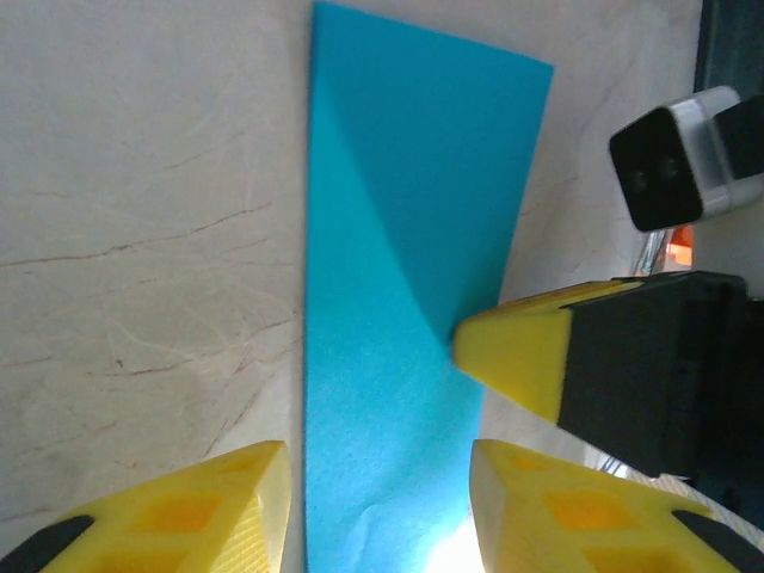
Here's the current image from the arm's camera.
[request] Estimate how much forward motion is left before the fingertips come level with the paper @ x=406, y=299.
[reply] Approx. 0.05 meters.
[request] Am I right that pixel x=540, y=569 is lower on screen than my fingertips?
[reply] Yes.
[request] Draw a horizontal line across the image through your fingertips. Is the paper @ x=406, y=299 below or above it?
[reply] Above.
